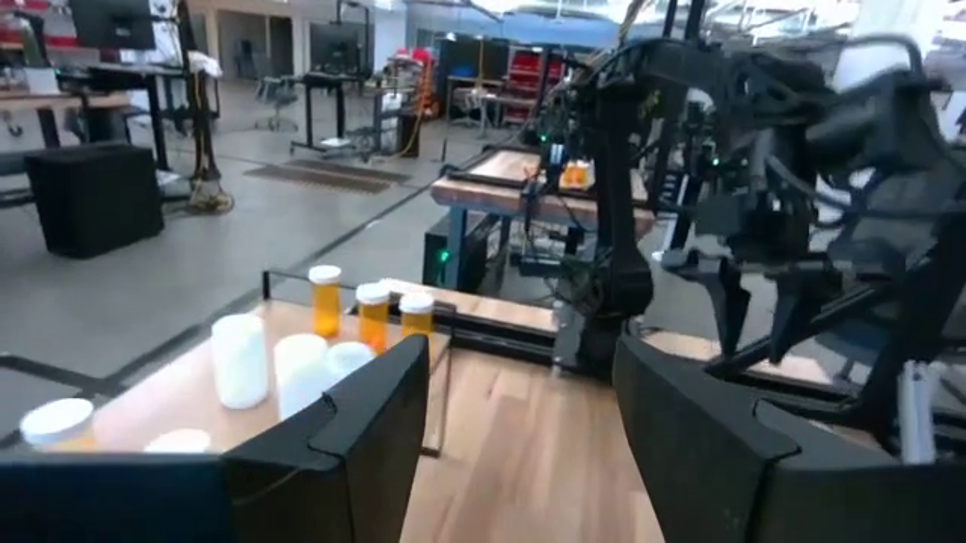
Q1. From the gripper, is the white cap at (55, 423) toward the left or right edge of the image?
A1. left

Q2. The yellow medicine bottle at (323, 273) is the target. Does the white cap at (55, 423) need to go farther from the camera or closer to it to reach it? Answer with one word.
A2. farther

Q3. Tell me: right or left, which direction moves the gripper toward the yellow medicine bottle?
A3. left

Q4. If someone slid the white cap at (55, 423) over to the yellow medicine bottle, would it travel up or down in the frame?
A4. up

